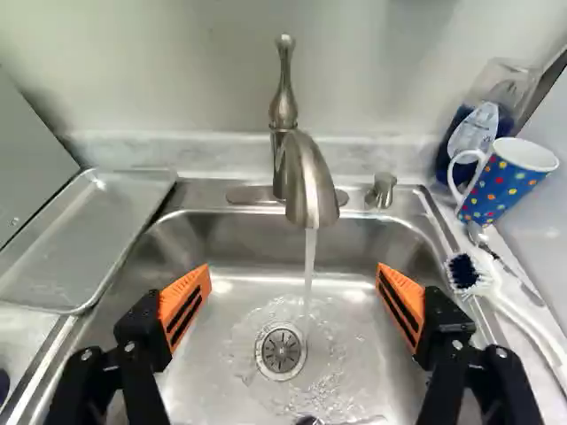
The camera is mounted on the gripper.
Query: Tell me if the point at [504, 101] is beyond 20 cm from the camera.
Result: yes
Query: How distant is the point at [423, 123] from the point at [385, 129]? Measure in centimeters.
Result: approximately 7.3 cm
Query: Give me the direct distance from the point at [380, 104] to the point at [165, 314]. Measure in centimeters.
Result: approximately 46.5 cm
